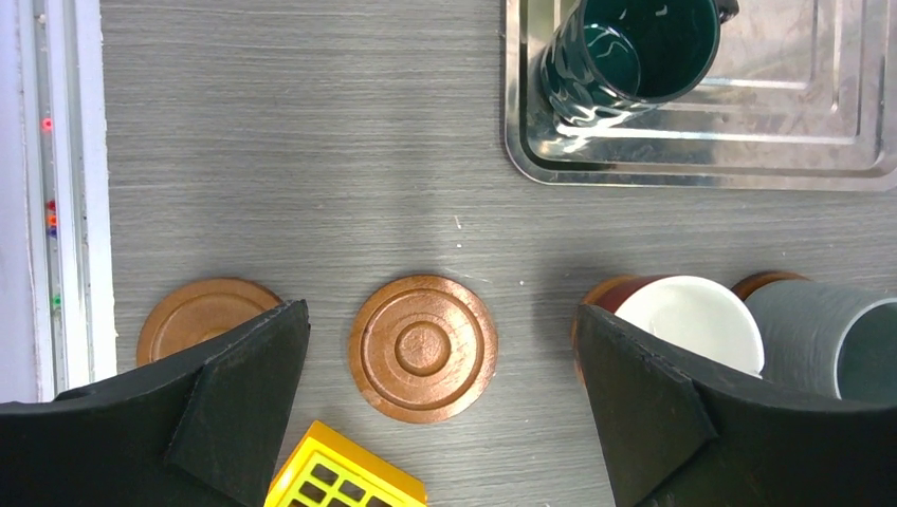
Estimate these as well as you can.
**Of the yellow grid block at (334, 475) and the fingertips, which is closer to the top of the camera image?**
The fingertips are nearer the top of the camera image than the yellow grid block at (334, 475).

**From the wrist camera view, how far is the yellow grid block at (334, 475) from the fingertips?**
8.6 inches from the fingertips.

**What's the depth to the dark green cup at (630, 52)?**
It's roughly 13.4 inches from the lens.

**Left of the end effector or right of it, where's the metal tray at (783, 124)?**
It's right for the metal tray at (783, 124).

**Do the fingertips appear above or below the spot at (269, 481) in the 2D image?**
The fingertips appear above the spot at (269, 481) in the 2D image.

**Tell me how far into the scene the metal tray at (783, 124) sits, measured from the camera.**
The camera is 14.6 inches from the metal tray at (783, 124).

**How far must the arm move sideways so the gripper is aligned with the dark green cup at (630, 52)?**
Estimate: 5.5 inches to the right.

